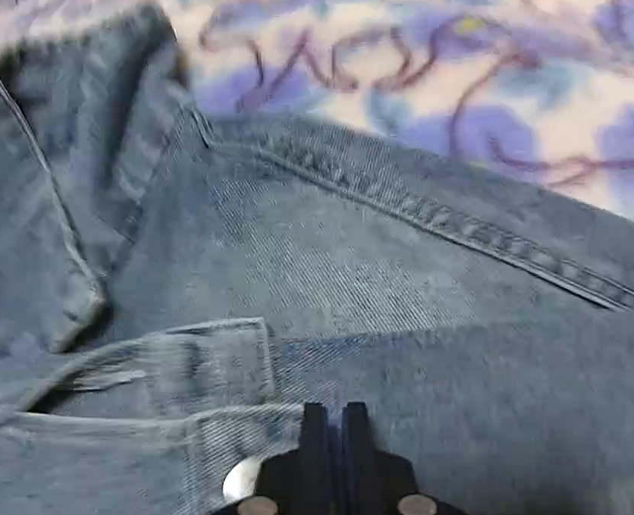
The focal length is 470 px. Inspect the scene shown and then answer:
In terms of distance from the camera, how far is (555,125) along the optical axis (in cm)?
15.1

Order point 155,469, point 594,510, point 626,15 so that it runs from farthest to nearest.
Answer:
1. point 626,15
2. point 155,469
3. point 594,510

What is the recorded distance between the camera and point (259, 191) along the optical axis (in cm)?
15.7

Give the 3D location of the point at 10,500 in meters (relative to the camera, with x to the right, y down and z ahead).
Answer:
(-0.113, 0.085, 0.125)

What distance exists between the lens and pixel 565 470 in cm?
10.5

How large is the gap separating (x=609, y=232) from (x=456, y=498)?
96mm

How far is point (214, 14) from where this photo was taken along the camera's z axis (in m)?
0.220

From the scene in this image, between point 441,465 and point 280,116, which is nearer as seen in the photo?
point 441,465

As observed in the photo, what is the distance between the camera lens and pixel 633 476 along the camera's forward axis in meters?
0.098

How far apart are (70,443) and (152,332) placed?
1.91 inches

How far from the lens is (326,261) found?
0.147 metres

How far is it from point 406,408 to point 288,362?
0.122ft

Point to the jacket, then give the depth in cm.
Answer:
(482, 342), 12.7 cm

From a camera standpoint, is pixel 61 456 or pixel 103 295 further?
pixel 103 295

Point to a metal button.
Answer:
(243, 477)

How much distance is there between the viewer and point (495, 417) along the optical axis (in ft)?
0.383

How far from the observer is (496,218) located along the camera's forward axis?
14.1 centimetres

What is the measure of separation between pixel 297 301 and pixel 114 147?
0.094 metres

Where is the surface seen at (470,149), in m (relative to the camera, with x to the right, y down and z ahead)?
(0.054, -0.039, 0.155)
